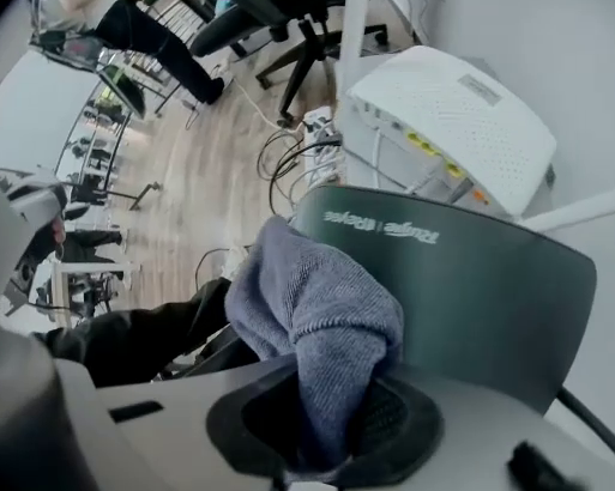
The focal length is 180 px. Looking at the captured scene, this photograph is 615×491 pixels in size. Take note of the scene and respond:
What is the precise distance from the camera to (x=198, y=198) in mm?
966

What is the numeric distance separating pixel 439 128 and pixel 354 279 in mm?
134

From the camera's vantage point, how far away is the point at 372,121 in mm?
153

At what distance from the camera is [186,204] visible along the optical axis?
40.23 inches

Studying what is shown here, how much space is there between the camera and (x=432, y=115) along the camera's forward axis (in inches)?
4.30

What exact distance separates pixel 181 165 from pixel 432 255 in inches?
60.47

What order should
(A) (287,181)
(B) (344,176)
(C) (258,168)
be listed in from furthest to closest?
1. (C) (258,168)
2. (A) (287,181)
3. (B) (344,176)

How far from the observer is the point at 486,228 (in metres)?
0.081

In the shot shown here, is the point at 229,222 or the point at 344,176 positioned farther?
the point at 229,222

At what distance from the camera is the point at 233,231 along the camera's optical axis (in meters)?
0.804

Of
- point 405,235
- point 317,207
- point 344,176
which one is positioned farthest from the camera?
point 344,176

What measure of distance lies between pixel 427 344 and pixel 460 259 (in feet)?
0.181

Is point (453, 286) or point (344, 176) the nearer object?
point (453, 286)

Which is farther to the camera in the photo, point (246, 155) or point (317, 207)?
point (246, 155)

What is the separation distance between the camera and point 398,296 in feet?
0.311

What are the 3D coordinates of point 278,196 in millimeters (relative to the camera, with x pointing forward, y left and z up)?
(706, 113, 190)

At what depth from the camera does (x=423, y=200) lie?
0.097m

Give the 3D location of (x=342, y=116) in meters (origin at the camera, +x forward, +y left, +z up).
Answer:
(0.176, -0.035, 0.142)

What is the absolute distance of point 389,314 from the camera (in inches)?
2.94

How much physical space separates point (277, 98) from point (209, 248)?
818 mm

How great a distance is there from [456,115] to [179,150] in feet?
5.529

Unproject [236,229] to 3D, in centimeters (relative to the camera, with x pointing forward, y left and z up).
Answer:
(79.5, 31.5, 7.5)

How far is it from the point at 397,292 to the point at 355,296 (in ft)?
0.113
